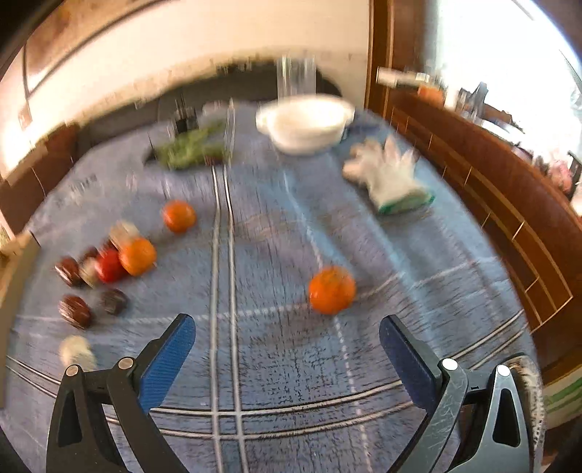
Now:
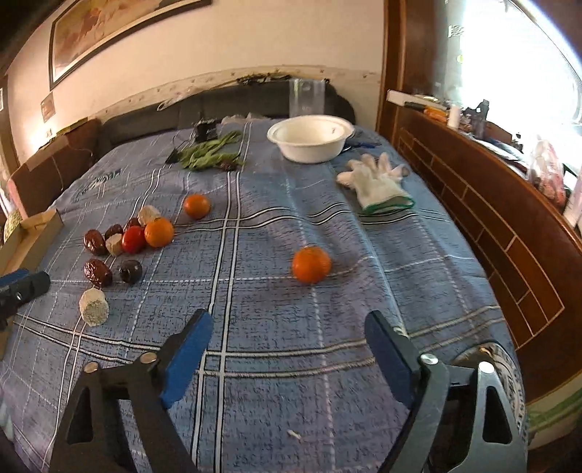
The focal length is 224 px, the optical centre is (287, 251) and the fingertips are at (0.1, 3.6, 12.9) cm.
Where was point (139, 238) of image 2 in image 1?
[116, 266]
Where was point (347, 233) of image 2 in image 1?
[367, 242]
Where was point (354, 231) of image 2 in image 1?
[375, 240]
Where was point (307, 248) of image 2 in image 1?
[323, 267]
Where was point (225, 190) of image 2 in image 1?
[212, 193]
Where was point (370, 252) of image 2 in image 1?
[399, 267]
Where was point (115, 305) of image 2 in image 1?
[100, 352]
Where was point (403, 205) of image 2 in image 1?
[421, 200]
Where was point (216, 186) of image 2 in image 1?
[201, 188]
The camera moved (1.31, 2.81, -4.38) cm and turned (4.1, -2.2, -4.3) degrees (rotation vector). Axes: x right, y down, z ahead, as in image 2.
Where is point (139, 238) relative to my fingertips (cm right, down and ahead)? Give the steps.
Same point in image 1: (116, 266)
Lens distortion: too large to triangulate
Depth by eye ≈ 21.0 cm
Right of the camera ≈ -16.6 cm
Down from the camera ≈ -1.4 cm
From the fingertips = (right, down, depth) - fingertips = (-16.6, -1.4, 21.0) - (0.1, 3.6, 12.9) = (-16.7, -5.0, 8.1) cm
If I closed now, would that point be between the fingertips? no
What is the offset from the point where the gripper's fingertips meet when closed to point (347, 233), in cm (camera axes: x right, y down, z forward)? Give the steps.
Same point in image 1: (367, 242)
Lens distortion: small
With the camera's turn undone = (367, 242) rotated by (-4.1, 2.2, 4.3) degrees = (377, 264)
Parallax in y = 264 - 233 = 31 px
Pixels from centre = 264 - 251 = 13 px
Depth = (focal length * move down - pixels from centre * move ahead) / parallax = (224 * 2.81 - 13 * (-4.38)) / 31 = (629.44 - (-56.94)) / 31 = 686.38 / 31 = 22.1 cm
Right of the camera = (x - centre x) * depth / focal length = (347 - 287) * 22.1 / 224 = 5.9 cm
Down from the camera = (y - centre y) * depth / focal length = (233 - 251) * 22.1 / 224 = -1.8 cm
From the fingertips = (right, down, depth) - fingertips = (5.9, -1.8, 22.1) - (0.1, 3.6, 12.9) = (5.8, -5.4, 9.2) cm
If I closed now, would that point be between the fingertips? no
